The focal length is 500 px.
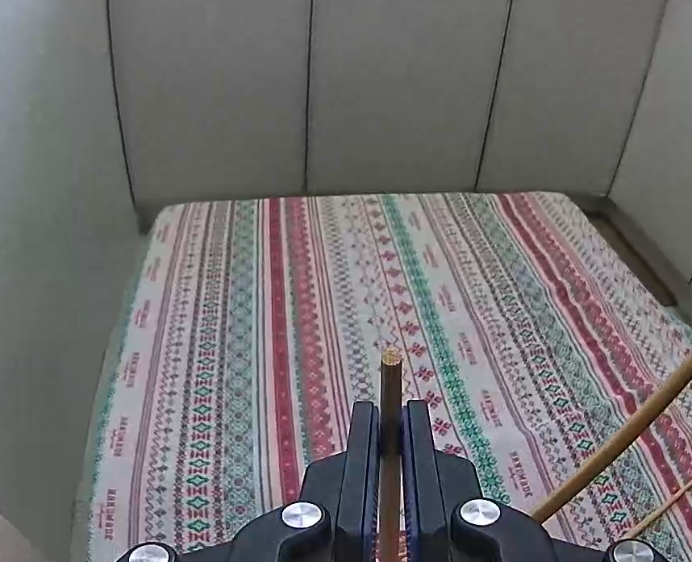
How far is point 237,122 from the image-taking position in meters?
0.983

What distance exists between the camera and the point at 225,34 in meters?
0.858

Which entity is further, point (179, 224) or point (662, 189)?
point (662, 189)

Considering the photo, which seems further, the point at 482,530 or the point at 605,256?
the point at 605,256

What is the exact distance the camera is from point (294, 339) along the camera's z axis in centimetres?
46.1

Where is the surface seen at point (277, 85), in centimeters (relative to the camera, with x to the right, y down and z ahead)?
(-14.5, -39.3, 94.3)

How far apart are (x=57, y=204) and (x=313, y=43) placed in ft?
1.836

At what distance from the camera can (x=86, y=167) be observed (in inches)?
30.70

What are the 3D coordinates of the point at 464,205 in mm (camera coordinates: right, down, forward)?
(160, -104, 659)

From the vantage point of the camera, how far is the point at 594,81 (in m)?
0.998

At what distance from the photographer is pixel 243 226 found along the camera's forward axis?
0.594 meters

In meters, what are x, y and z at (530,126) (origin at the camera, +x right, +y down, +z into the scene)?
(0.426, -0.367, 1.068)

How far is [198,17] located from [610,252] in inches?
32.50

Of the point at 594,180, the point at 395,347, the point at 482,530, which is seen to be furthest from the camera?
the point at 594,180

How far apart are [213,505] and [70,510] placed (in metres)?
0.447

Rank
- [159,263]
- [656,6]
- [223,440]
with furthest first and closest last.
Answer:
[656,6]
[159,263]
[223,440]

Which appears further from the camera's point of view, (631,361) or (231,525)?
(631,361)

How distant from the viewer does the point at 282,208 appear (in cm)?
63.0

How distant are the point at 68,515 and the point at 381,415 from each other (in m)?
0.699

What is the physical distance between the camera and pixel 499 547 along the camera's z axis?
6.7cm

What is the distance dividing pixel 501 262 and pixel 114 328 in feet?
2.406

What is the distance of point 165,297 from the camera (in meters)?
0.494

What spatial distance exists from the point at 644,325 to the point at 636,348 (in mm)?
45
